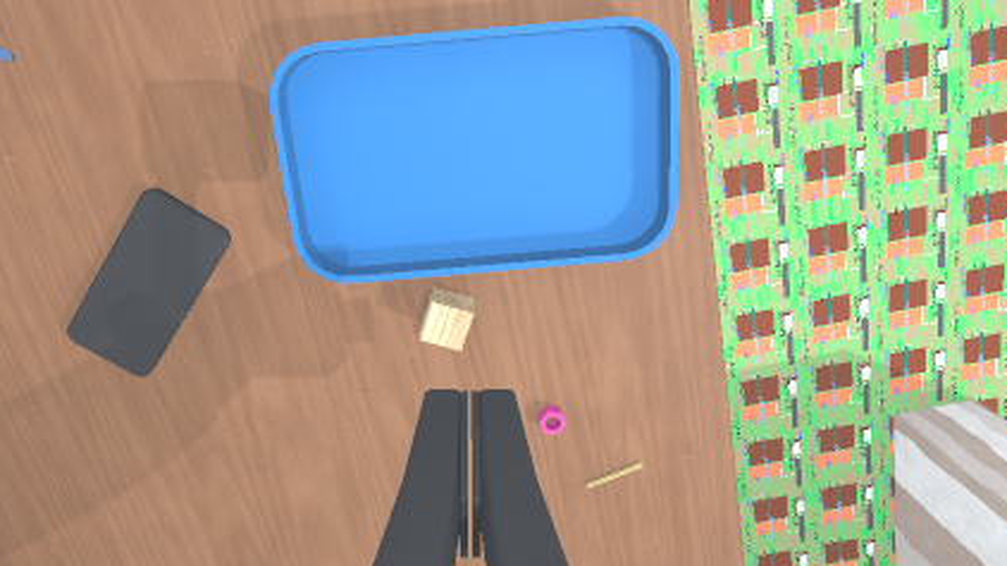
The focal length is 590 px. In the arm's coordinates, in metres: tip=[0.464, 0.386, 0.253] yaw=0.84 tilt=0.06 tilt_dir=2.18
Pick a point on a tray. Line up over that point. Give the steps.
Tray: at (478, 149)
Spot straight below the gripper: (463, 170)
Error right in the image ≈ 0.011 m
Error up in the image ≈ 0.015 m
Image right, in the arm's axes = (cos(yaw), sin(yaw)) = (cos(0.84), sin(0.84)) = (0.667, 0.745)
Image up, in the arm's axes = (-sin(yaw), cos(yaw)) = (-0.745, 0.667)
Move = error right × image right + error up × image up = 0.011 × (0.667, 0.745) + 0.015 × (-0.745, 0.667) = (-0.004, 0.018) m
Target = tip + move = (0.464, 0.386) + (-0.004, 0.018) = (0.460, 0.404) m
Length of the move = √((-0.004)² + 0.018²) = 0.018 m
Lined up already (within 0.02 m)? 0.018 < 0.02, so yes
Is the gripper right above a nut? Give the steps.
Nut: at (552, 426)
Spot straight below the gripper: (463, 170)
Error right in the image ≈ 0.070 m
Error up in the image ≈ -0.210 m
Image right, in the arm's axes = (cos(yaw), sin(yaw)) = (cos(0.84), sin(0.84)) = (0.667, 0.745)
Image up, in the arm's axes = (-sin(yaw), cos(yaw)) = (-0.745, 0.667)
Move = error right × image right + error up × image up = 0.070 × (0.667, 0.745) + (-0.210) × (-0.745, 0.667) = (0.203, -0.088) m
Target = tip + move = (0.464, 0.386) + (0.203, -0.088) = (0.667, 0.298) m
Length of the move = √(0.203² + (-0.088)²) = 0.221 m
Lined up (within 0.02 m)? 0.221 ≥ 0.02, so no
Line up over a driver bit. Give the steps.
Driver bit: at (614, 476)
Spot straight below the gripper: (463, 170)
Error right in the image ≈ 0.124 m
Error up in the image ≈ -0.260 m
Image right, in the arm's axes = (cos(yaw), sin(yaw)) = (cos(0.84), sin(0.84)) = (0.667, 0.745)
Image up, in the arm's axes = (-sin(yaw), cos(yaw)) = (-0.745, 0.667)
Move = error right × image right + error up × image up = 0.124 × (0.667, 0.745) + (-0.260) × (-0.745, 0.667) = (0.276, -0.081) m
Target = tip + move = (0.464, 0.386) + (0.276, -0.081) = (0.740, 0.305) m
Length of the move = √(0.276² + (-0.081)²) = 0.288 m
Lined up already (within 0.02 m)? 0.288 ≥ 0.02, so no
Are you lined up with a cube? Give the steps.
Cube: at (447, 318)
Spot straight below the gripper: (463, 170)
Error right in the image ≈ -0.013 m
Error up in the image ≈ -0.103 m
Image right, in the arm's axes = (cos(yaw), sin(yaw)) = (cos(0.84), sin(0.84)) = (0.667, 0.745)
Image up, in the arm's axes = (-sin(yaw), cos(yaw)) = (-0.745, 0.667)
Move = error right × image right + error up × image up = -0.013 × (0.667, 0.745) + (-0.103) × (-0.745, 0.667) = (0.068, -0.078) m
Target = tip + move = (0.464, 0.386) + (0.068, -0.078) = (0.532, 0.308) m
Length of the move = √(0.068² + (-0.078)²) = 0.103 m
Lined up (within 0.02 m)? 0.103 ≥ 0.02, so no
